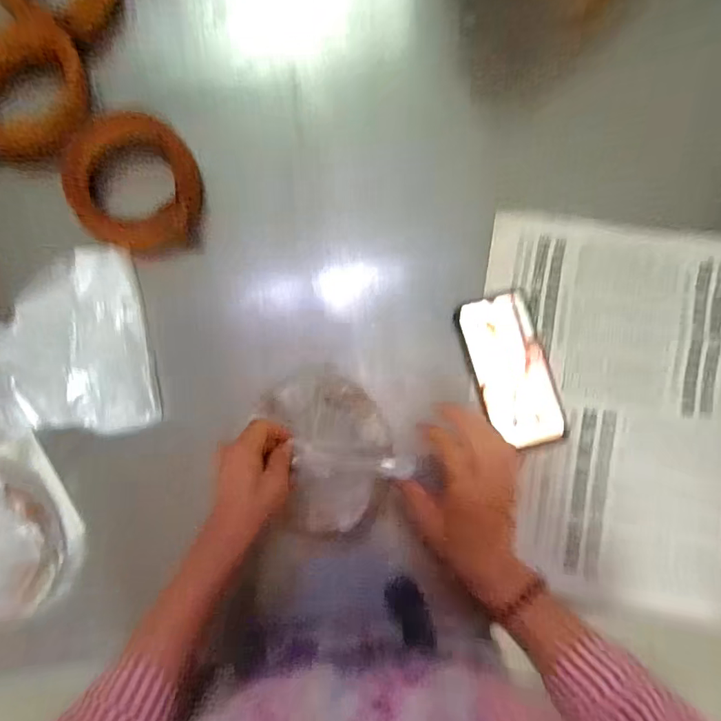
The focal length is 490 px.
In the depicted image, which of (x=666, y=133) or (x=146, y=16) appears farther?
(x=666, y=133)

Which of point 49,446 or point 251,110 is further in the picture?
point 251,110

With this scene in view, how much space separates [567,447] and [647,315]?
16.9 cm

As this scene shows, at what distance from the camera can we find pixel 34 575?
1.507 feet

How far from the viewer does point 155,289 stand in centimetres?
57.8

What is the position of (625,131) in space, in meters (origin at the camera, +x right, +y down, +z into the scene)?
(0.385, -0.333, 0.846)

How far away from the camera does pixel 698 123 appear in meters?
0.791

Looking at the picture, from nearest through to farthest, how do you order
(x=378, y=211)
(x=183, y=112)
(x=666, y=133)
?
1. (x=183, y=112)
2. (x=378, y=211)
3. (x=666, y=133)

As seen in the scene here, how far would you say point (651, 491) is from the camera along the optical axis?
1.768ft

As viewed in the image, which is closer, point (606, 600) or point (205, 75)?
point (606, 600)

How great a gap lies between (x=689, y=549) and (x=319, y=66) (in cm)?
66.1

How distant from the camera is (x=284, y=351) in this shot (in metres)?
0.682

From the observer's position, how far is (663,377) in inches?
22.48

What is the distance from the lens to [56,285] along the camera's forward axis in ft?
1.792

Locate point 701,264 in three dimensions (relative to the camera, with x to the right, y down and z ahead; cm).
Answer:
(35.4, -9.5, 59.3)

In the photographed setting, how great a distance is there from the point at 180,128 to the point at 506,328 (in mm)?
431

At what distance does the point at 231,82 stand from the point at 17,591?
619 millimetres

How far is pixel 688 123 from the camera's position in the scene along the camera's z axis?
798 millimetres

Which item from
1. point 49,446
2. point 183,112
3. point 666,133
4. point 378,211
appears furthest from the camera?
point 666,133

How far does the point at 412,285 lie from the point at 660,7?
19.01 inches

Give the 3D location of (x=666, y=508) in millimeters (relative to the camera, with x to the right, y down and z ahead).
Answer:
(308, 157, 536)

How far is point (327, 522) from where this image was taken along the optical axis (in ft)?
1.490

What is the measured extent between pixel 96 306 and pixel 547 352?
1.662 ft
